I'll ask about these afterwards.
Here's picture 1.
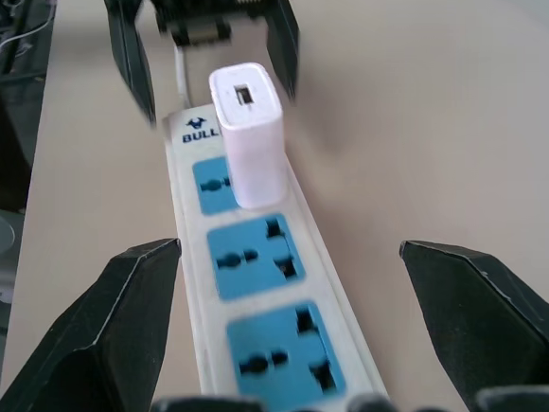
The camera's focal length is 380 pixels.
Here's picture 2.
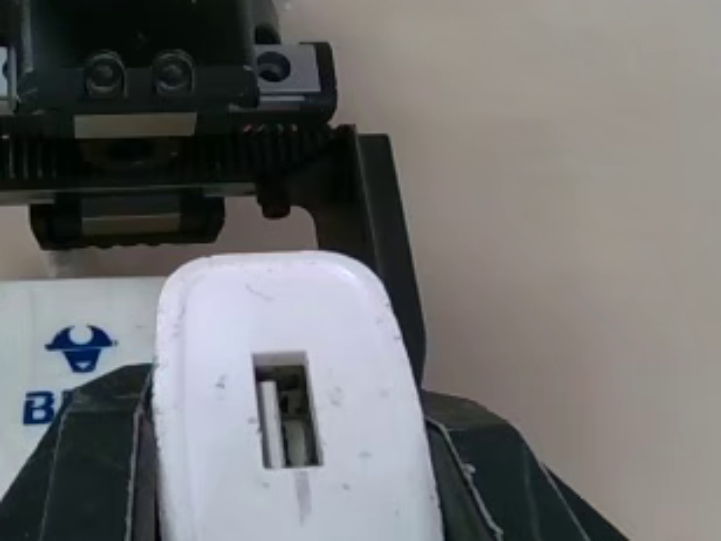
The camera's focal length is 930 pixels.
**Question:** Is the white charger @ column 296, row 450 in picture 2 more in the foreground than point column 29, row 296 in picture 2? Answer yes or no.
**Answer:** yes

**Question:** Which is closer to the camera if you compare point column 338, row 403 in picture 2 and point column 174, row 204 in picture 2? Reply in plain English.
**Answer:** Point column 338, row 403 in picture 2 is closest.

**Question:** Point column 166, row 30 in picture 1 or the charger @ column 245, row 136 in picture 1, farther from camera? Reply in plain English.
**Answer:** Point column 166, row 30 in picture 1.

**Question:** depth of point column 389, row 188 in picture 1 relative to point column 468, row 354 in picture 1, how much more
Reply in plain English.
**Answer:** It's 14.0 centimetres deeper.

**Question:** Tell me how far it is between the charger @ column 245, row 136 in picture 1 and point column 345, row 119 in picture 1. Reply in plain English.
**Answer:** It comes to 13.7 centimetres.

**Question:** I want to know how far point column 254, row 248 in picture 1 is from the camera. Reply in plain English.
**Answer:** About 14.8 centimetres.

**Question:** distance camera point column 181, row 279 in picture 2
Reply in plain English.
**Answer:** 8.7 centimetres.

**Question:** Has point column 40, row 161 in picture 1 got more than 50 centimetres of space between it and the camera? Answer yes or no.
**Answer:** no

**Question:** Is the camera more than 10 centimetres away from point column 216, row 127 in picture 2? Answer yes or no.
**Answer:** yes

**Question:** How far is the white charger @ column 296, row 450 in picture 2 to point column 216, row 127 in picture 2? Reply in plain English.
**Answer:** They're about 7.7 centimetres apart.

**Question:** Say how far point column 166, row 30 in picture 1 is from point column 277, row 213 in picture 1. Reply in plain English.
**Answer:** Roughly 13.9 centimetres in a straight line.

